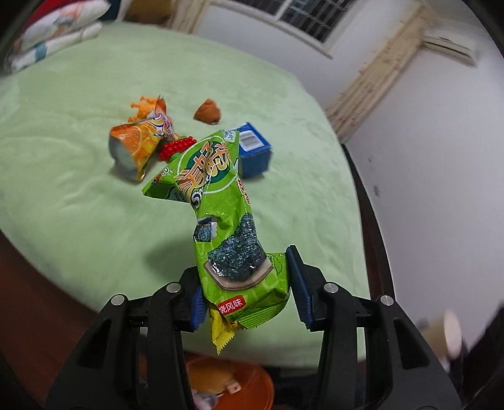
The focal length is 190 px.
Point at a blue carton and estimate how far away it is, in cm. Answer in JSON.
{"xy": [254, 153], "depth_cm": 26.4}
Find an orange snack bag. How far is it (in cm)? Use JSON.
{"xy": [139, 145], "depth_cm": 19.0}
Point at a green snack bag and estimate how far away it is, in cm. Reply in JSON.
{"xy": [220, 218], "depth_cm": 9.1}
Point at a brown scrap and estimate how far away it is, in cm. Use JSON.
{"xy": [208, 110], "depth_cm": 35.0}
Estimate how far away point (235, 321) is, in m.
0.079
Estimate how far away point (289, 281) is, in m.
0.091
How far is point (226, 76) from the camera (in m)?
0.615
